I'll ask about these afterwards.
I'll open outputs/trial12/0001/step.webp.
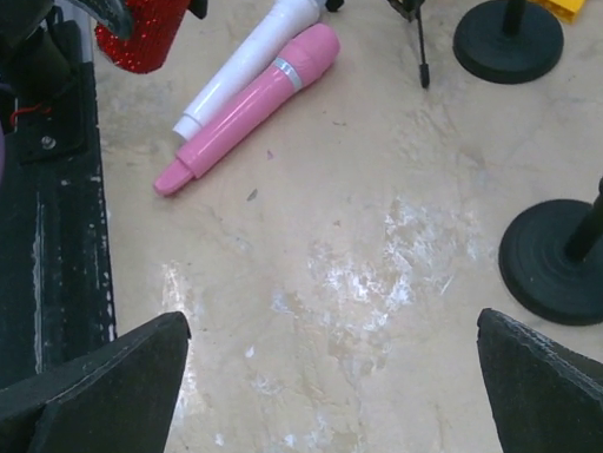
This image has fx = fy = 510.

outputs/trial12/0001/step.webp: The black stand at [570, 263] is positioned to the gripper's right.
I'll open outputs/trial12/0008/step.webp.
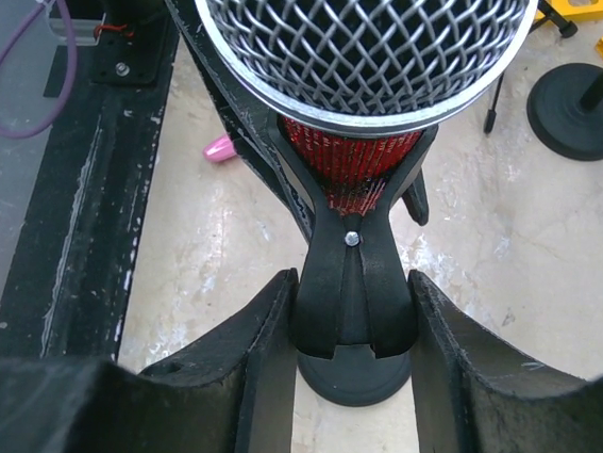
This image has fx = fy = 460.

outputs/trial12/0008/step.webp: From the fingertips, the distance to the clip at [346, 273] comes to 2.5 centimetres.
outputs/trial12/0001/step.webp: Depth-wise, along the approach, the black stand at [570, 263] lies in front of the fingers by 19.2 centimetres.
